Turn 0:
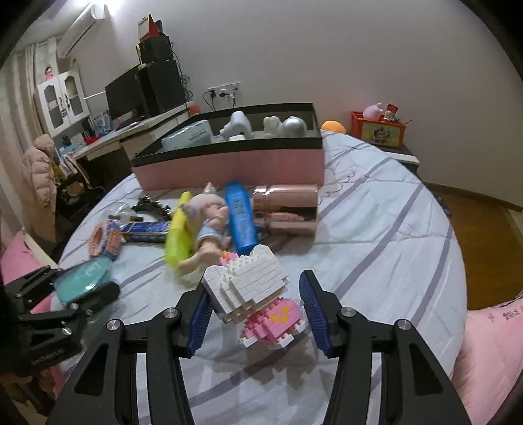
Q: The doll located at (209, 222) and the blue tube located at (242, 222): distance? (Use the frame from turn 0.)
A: approx. 3.4 cm
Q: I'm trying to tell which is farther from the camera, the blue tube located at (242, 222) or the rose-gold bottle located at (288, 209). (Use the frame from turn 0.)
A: the blue tube
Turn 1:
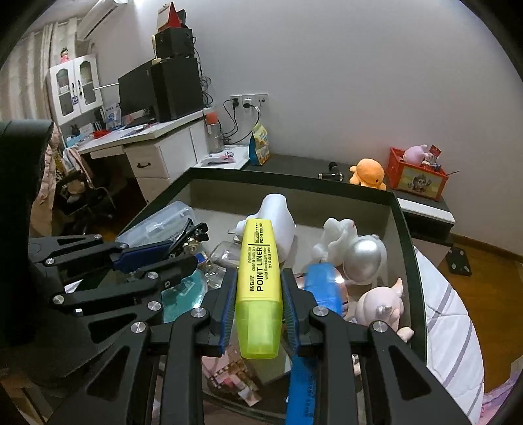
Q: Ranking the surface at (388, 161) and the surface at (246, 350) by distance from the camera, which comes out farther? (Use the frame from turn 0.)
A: the surface at (388, 161)
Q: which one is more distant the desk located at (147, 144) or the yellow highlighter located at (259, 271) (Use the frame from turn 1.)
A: the desk
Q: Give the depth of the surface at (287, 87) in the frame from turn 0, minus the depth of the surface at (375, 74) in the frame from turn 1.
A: 38.9 cm
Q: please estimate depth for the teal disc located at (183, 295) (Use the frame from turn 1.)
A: approx. 14.8 cm
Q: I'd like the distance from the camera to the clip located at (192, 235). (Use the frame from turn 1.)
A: approx. 16.2 cm
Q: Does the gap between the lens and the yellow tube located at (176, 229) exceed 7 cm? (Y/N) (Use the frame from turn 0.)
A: Y
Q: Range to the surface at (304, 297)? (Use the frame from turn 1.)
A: approx. 8.9 cm
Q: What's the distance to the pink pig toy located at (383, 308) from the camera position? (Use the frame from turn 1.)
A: approx. 10.8 cm
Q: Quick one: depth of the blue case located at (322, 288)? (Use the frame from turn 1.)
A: approx. 11.4 cm
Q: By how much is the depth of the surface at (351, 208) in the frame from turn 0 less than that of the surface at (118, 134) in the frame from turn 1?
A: 88.8 cm
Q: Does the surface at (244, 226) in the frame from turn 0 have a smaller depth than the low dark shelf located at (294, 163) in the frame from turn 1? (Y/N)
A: Y
